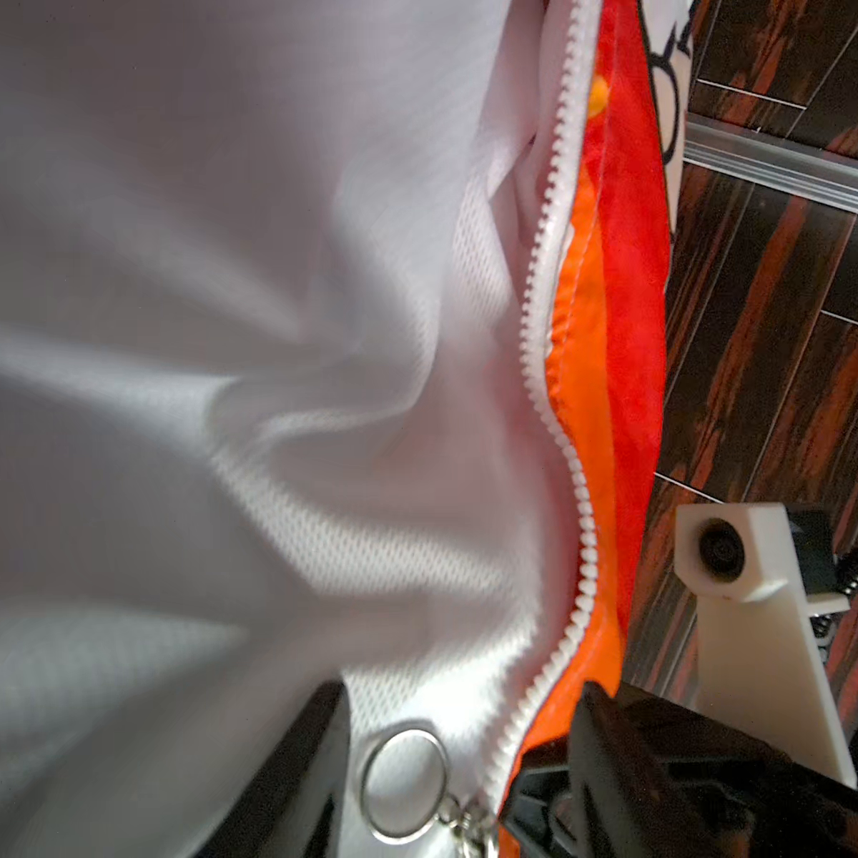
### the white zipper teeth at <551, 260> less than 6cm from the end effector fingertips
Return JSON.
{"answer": false}

